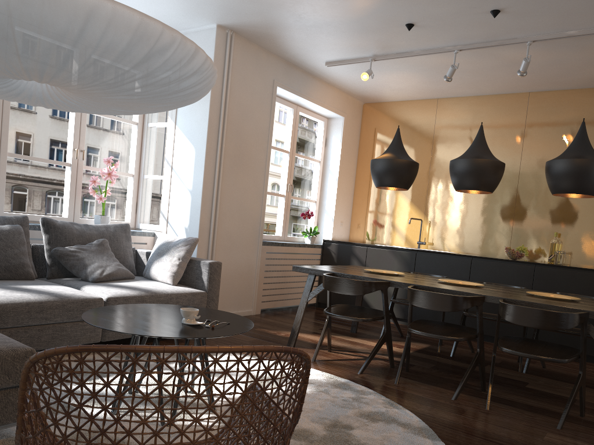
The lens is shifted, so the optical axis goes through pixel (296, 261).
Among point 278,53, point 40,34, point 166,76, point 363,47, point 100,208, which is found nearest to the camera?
point 40,34

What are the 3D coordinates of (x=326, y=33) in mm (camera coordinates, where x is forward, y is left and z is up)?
(4681, -267, 2080)

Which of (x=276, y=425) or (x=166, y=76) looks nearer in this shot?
(x=276, y=425)

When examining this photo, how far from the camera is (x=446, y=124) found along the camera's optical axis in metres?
6.36

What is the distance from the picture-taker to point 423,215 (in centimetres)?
653

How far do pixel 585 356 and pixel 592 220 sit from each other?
9.59 feet

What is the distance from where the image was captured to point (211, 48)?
4.76m

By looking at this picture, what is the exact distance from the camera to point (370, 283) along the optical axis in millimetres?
3651

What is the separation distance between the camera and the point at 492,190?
3906mm

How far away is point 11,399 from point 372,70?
15.9ft

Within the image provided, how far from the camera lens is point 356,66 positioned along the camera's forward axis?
5535mm

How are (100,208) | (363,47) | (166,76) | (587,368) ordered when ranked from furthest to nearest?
1. (100,208)
2. (363,47)
3. (587,368)
4. (166,76)

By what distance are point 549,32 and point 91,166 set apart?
5124 cm

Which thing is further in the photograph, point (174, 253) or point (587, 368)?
point (587, 368)

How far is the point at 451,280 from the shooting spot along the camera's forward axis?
4233 mm

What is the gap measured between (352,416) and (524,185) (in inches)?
164

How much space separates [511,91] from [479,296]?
3542mm

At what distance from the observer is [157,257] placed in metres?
4.32

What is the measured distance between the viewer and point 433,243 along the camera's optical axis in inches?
254

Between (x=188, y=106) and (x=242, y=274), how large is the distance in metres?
1.77

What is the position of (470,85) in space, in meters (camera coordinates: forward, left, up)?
(5.78, -1.96, 1.98)

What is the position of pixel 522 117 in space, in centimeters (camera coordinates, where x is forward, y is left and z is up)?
(585, -258, 164)

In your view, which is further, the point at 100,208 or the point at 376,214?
the point at 100,208
